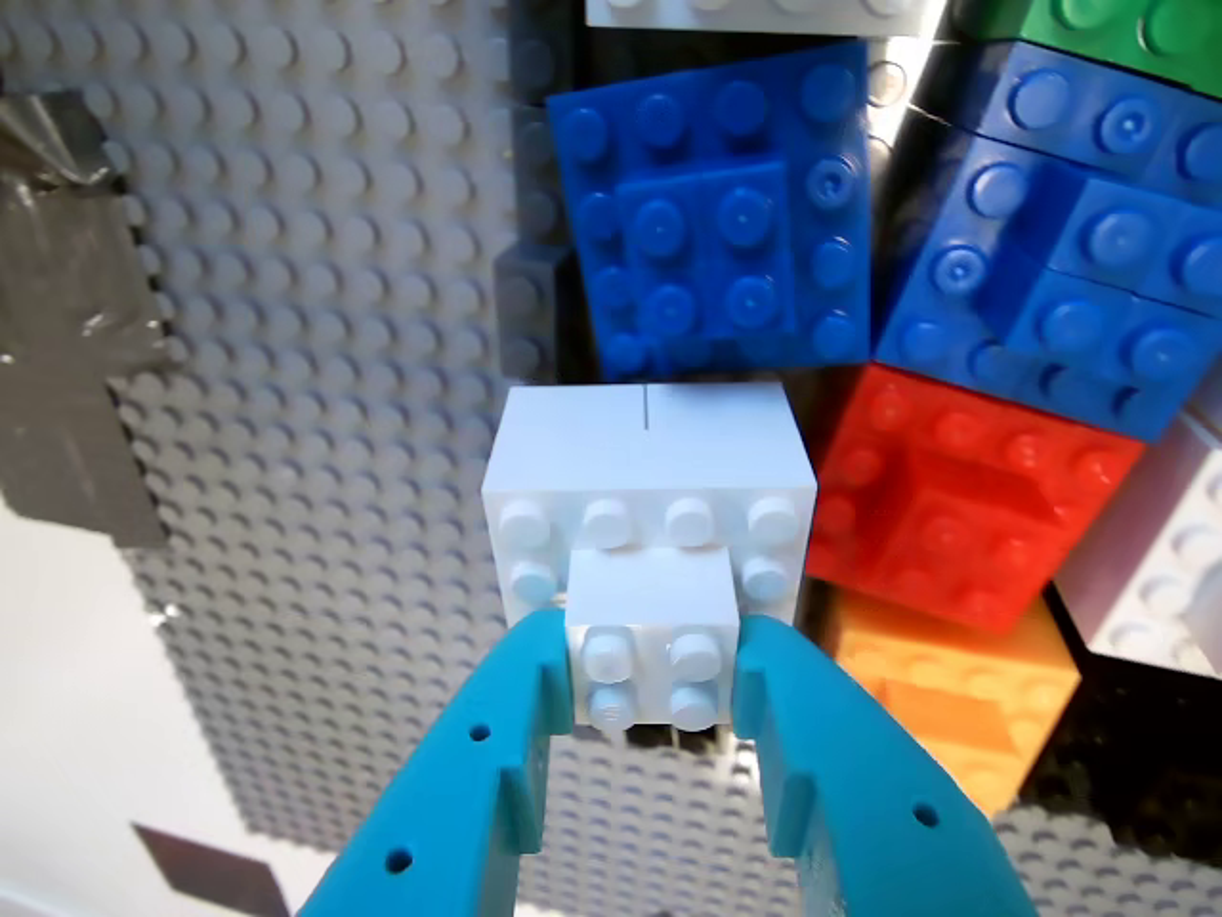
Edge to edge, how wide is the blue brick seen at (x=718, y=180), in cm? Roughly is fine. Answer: About 3 cm
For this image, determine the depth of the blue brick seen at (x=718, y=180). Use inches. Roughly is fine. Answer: About 2 in
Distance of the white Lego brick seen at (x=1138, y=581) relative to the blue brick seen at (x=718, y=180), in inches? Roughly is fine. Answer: About 3 in
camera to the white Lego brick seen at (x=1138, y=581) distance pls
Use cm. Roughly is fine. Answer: About 8 cm
